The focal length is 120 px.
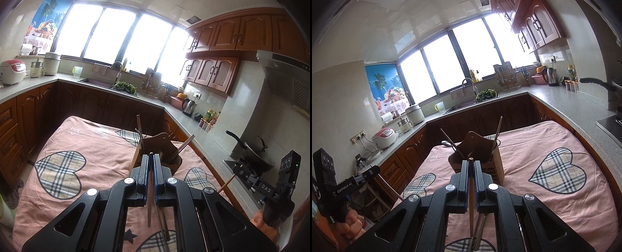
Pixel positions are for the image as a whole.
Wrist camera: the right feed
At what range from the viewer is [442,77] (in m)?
2.07

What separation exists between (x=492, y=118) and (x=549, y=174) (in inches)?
46.73

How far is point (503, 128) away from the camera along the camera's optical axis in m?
1.47

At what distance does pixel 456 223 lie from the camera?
27.3 centimetres

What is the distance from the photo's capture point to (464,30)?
1.57m

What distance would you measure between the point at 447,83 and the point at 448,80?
59 mm

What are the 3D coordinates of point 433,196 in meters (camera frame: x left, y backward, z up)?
(0.023, -0.065, -0.039)

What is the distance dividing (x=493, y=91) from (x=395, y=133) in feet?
4.86

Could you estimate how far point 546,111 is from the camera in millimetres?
792

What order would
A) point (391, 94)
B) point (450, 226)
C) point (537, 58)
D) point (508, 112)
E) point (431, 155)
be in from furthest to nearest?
point (391, 94) > point (537, 58) > point (508, 112) > point (431, 155) > point (450, 226)

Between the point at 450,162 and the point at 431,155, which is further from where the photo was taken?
the point at 431,155

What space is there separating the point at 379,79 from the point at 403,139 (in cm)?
140.0

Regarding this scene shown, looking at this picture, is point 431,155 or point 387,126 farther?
point 387,126

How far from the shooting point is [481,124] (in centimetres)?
151.4

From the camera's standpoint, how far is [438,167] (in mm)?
577

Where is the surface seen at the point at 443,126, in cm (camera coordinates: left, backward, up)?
(36.9, -163.6, 9.3)

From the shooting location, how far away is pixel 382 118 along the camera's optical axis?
1477 millimetres
